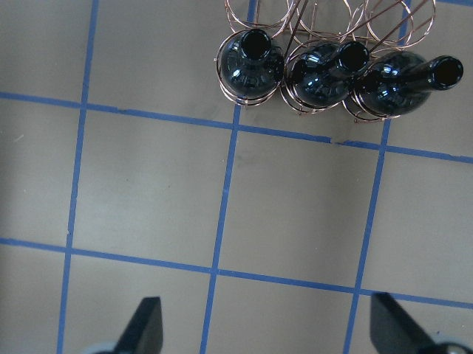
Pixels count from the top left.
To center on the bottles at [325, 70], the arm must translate right.
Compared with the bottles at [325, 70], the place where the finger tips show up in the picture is lower.
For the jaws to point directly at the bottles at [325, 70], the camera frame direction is up.
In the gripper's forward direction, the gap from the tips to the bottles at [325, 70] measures 20.0 centimetres.
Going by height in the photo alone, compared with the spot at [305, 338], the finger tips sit higher.
